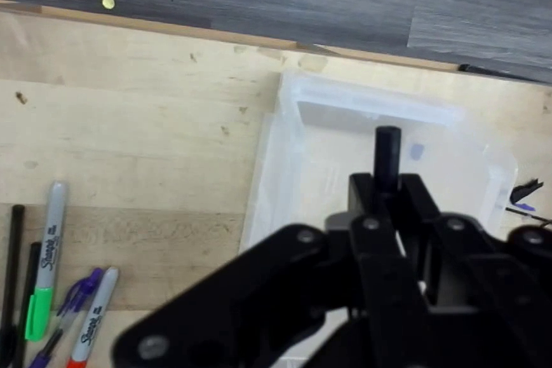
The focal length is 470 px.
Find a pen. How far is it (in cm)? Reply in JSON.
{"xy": [387, 148], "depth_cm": 17.2}
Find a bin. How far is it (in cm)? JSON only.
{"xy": [333, 148], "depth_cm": 38.6}
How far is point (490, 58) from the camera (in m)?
1.457
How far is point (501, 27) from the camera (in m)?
1.436
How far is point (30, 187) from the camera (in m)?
0.346
